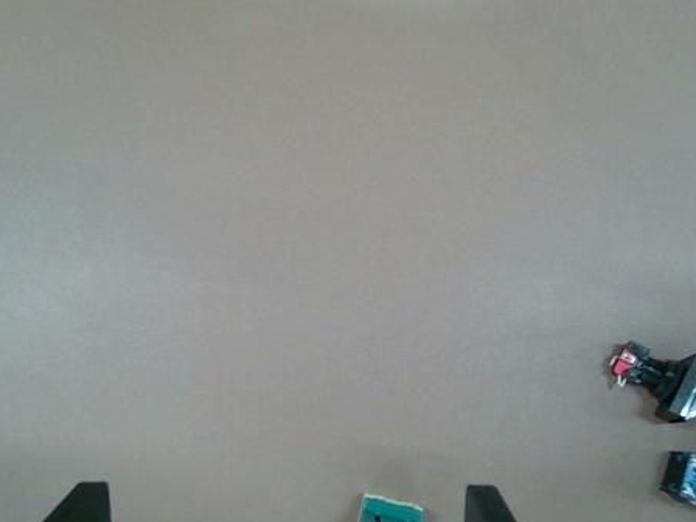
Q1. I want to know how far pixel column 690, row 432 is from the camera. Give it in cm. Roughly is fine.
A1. about 47 cm

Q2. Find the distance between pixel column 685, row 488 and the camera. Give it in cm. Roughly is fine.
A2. about 43 cm

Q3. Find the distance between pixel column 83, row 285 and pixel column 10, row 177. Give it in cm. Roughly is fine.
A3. about 12 cm

